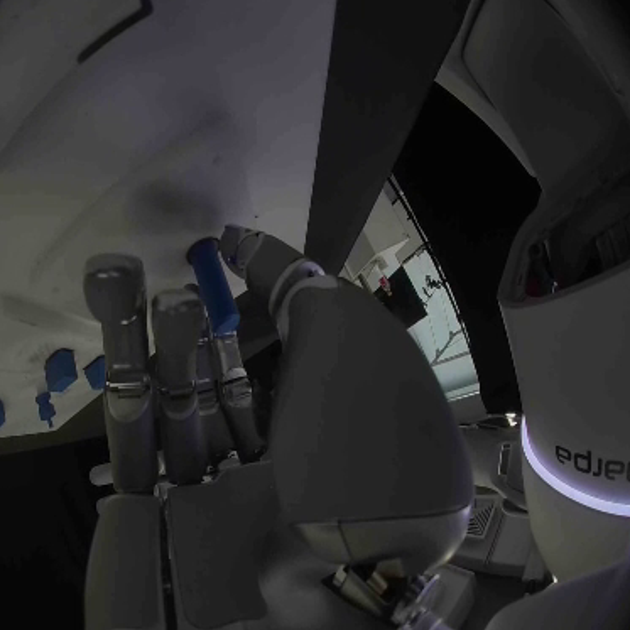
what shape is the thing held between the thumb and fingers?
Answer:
It's a cylinder, like a short rod.
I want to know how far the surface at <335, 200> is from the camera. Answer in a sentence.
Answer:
That's 19.3 cm.
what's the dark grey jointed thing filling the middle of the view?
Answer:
It's a robot hand with jointed fingers and a thumb.
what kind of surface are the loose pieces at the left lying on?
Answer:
a plain pale, whitish surface
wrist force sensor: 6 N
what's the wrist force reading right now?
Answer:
The wrist force sensor reads 6 N.
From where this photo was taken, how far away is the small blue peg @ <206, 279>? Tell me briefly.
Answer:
Approximately 11.2 cm.
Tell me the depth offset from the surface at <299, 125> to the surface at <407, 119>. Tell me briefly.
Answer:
4.8 cm behind.
